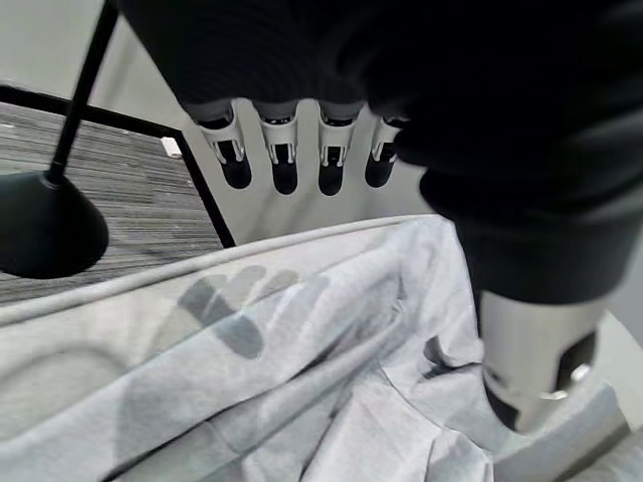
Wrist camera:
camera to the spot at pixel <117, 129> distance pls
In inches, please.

Roughly 38.9 inches from the viewpoint.

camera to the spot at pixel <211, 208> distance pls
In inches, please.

Roughly 42.6 inches from the viewpoint.

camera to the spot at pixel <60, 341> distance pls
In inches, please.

Roughly 7.0 inches from the viewpoint.

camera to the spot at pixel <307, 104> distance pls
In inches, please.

Roughly 32.1 inches from the viewpoint.

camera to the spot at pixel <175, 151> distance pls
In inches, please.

Roughly 43.6 inches from the viewpoint.

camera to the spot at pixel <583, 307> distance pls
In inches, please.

Roughly 2.8 inches from the viewpoint.

